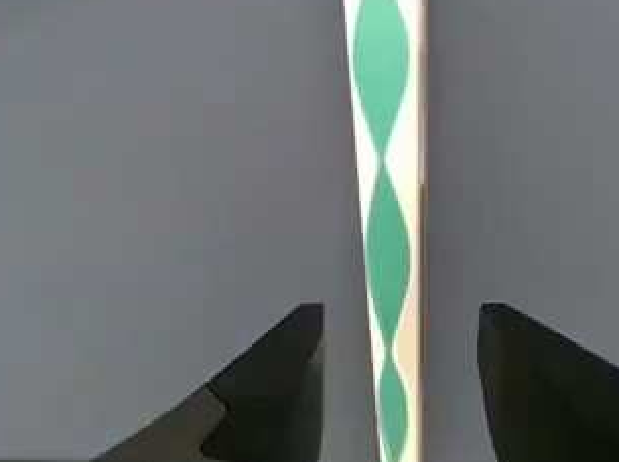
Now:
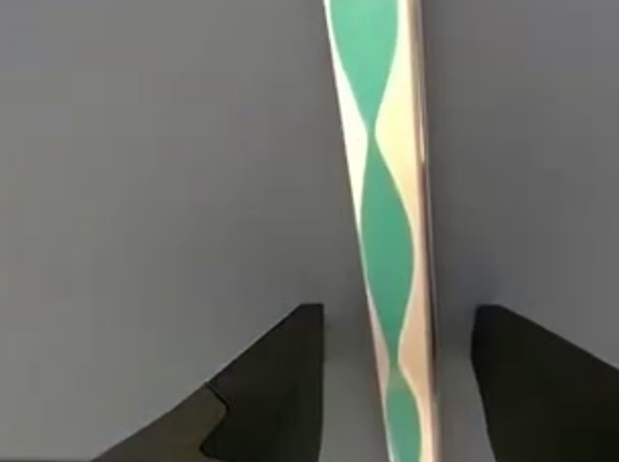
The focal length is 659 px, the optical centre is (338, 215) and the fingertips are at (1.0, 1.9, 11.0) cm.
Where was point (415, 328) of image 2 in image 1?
[409, 324]
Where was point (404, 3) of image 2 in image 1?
[412, 55]
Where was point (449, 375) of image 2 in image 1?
[434, 369]
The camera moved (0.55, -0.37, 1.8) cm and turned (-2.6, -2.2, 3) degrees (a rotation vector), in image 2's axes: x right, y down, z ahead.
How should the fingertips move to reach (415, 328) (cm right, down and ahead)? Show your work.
Same point in image 1: (409, 324)
Lens distortion: small
Corrected for the turn = (409, 324) rotated by (2.6, 2.2, -3) degrees = (439, 289)
Shift in y = 289 − 328 = -39 px
Pixels from centre = 289 − 215 = 74 px
Depth = (focal length × move down − pixels from centre × move ahead) ÷ shift = (659 × (-0.37) − 74 × 1.8) ÷ (-39) = (-243.83 − 133.2) ÷ (-39) = -377.03 ÷ (-39) = 9.7 cm
Right of the camera = (x − centre x) × depth ÷ focal length = (415 − 338) × 9.7 ÷ 659 = 1.1 cm
Down from the camera = (y − centre y) × depth ÷ focal length = (328 − 215) × 9.7 ÷ 659 = 1.7 cm
Offset = (right, down, depth) − fingertips = (1.1, 1.7, 9.7) − (1.0, 1.9, 11.0) = (0.1, -0.2, -1.3) cm
Between the fingers? yes
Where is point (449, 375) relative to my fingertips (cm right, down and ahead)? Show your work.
Same point in image 1: (434, 369)
Lens distortion: small
Corrected for the turn = (434, 369) rotated by (2.6, 2.2, -3) degrees = (466, 333)
Shift in y = 333 − 375 = -42 px
Pixels from centre = 333 − 215 = 118 px
Depth = (focal length × move down − pixels from centre × move ahead) ÷ shift = (659 × (-0.37) − 118 × 1.8) ÷ (-42) = (-243.83 − 212.4) ÷ (-42) = -456.23 ÷ (-42) = 10.9 cm
Right of the camera = (x − centre x) × depth ÷ focal length = (449 − 338) × 10.9 ÷ 659 = 1.8 cm
Down from the camera = (y − centre y) × depth ÷ focal length = (375 − 215) × 10.9 ÷ 659 = 2.6 cm
Offset = (right, down, depth) − fingertips = (1.8, 2.6, 10.9) − (1.0, 1.9, 11.0) = (0.8, 0.7, -0.1) cm
Between the fingers? yes
